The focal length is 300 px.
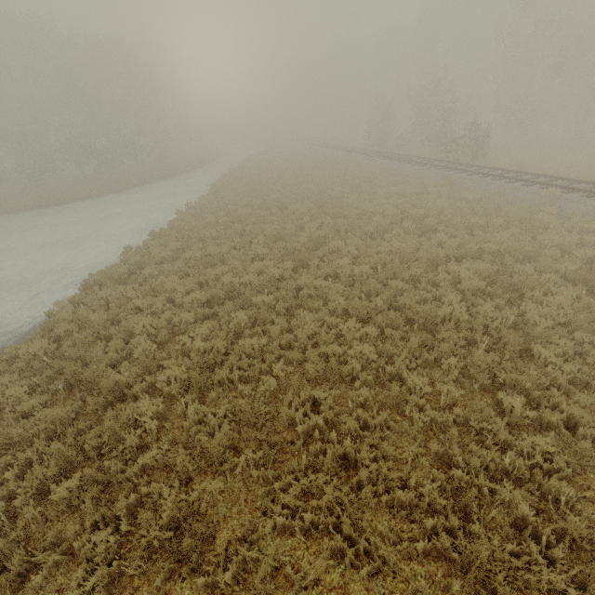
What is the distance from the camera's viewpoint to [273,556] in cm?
401

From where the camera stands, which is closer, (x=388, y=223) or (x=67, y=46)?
(x=388, y=223)

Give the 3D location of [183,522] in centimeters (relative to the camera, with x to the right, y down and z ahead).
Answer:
(-168, 332, 439)

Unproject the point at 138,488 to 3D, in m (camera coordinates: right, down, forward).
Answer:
(-2.63, 3.17, 4.93)

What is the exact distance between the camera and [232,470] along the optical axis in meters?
5.09

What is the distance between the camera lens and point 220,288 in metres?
10.1

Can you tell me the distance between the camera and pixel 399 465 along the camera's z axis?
492cm

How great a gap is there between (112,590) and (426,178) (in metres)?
23.6

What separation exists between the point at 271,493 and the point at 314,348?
3473mm

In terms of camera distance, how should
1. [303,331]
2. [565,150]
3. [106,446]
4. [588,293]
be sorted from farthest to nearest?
[565,150], [588,293], [303,331], [106,446]

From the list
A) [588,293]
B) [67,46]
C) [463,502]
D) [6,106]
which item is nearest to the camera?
[463,502]

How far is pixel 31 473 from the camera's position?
16.7ft

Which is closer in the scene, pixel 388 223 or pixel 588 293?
pixel 588 293

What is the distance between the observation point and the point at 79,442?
17.9ft

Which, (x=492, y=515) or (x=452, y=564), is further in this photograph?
(x=492, y=515)

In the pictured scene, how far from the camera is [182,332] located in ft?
28.1

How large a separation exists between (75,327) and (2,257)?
12.7m

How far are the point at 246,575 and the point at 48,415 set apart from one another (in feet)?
15.5

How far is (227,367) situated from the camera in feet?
22.3
